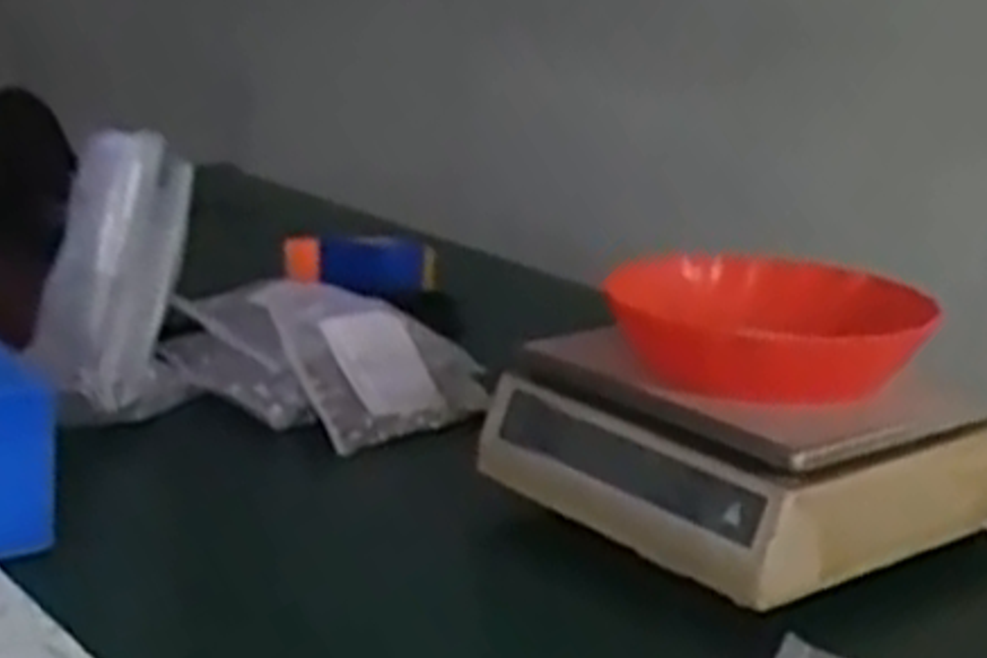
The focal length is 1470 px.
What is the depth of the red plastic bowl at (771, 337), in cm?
97.5
